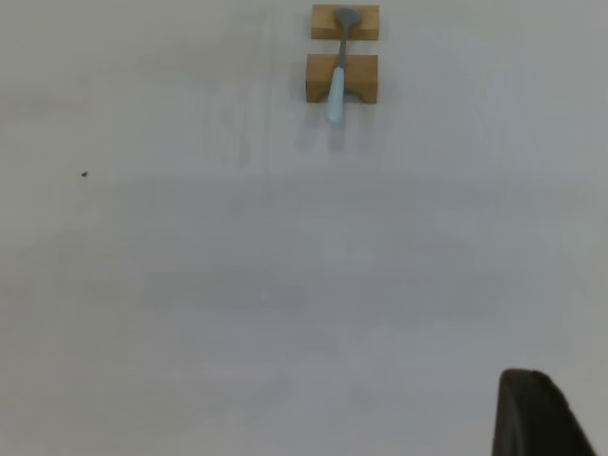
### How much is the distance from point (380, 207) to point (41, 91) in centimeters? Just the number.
31.6

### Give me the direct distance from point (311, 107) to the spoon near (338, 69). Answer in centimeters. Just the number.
4.4

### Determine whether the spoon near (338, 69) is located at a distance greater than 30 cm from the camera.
yes

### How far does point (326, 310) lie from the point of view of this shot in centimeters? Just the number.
49.6

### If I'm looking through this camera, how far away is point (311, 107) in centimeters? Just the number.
59.2

